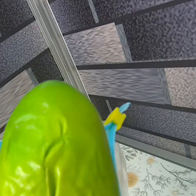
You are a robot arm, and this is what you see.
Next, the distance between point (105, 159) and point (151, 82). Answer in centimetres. 40.2 cm
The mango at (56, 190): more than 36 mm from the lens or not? yes
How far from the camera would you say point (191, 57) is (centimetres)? 38.0 cm
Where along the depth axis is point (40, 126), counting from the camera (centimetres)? 6.9 cm
